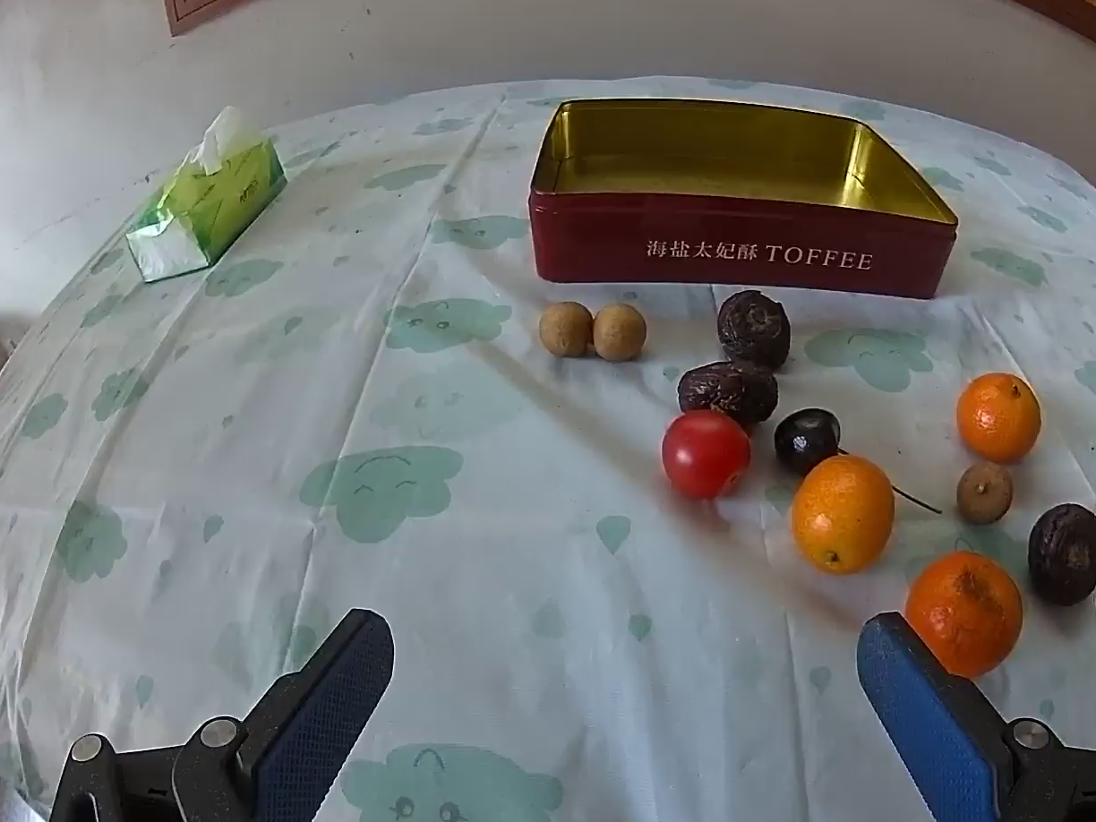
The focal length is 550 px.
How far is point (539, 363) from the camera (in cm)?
24.2
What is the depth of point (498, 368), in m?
0.240
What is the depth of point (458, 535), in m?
0.189
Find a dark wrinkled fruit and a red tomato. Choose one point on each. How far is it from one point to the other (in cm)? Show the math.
Dark wrinkled fruit: at (753, 325), depth ≈ 22.9 cm
Red tomato: at (703, 447), depth ≈ 18.4 cm
Offset across the image ≈ 6.1 cm
Depth offset = 22.9 − 18.4 = 4.5 cm
Total distance = √(offset across the image² + depth offset²) = √(6.1² + 4.5²) = 7.6 cm
